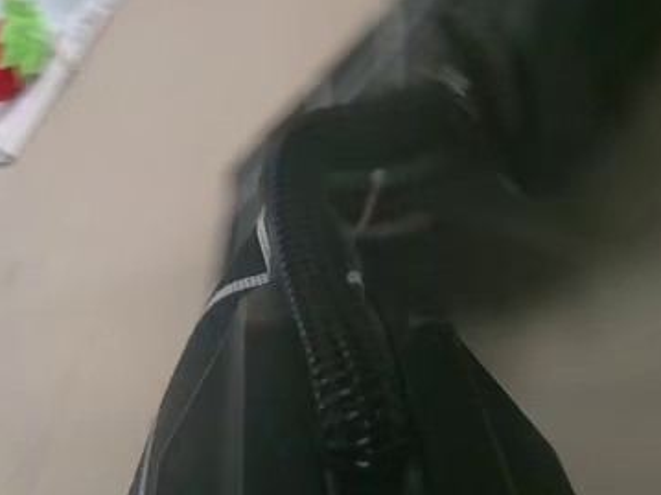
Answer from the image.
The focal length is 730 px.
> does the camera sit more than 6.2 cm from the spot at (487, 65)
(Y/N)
Y
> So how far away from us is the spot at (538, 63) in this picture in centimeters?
10.9
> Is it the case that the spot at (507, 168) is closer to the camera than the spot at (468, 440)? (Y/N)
N
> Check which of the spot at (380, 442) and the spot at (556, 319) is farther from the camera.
spot at (556, 319)
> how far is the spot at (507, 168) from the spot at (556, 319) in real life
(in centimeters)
3.9
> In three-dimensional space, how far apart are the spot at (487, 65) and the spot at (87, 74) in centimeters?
60.7
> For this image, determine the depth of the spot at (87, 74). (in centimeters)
65.0
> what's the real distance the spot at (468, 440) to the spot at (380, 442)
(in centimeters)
0.8
